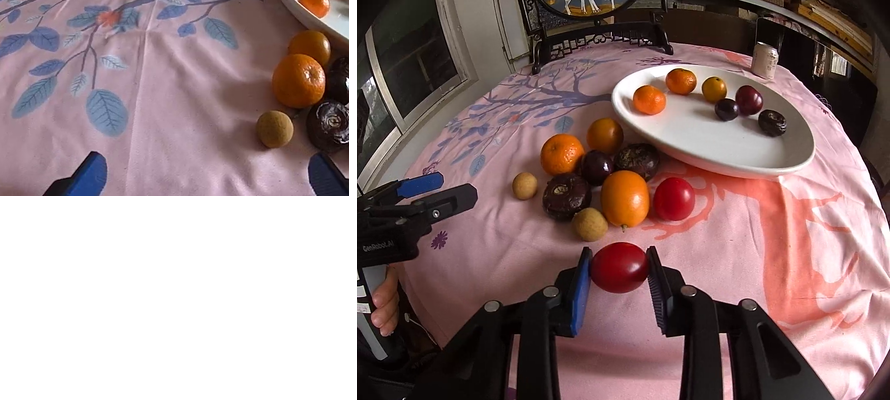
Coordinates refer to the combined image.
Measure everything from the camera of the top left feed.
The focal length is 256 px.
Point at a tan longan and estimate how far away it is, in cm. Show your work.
Pixel: (275, 129)
Edge pixels: (274, 110), (274, 148)
Size in the image = 148 - 110 = 38 px
True size ~ 2.5 cm
Depth = focal length * true size / size in the image = 256 * 2.5 / 38 = 16.8 cm
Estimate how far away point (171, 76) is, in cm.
19.4
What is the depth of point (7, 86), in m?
0.168
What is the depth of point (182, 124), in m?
0.170
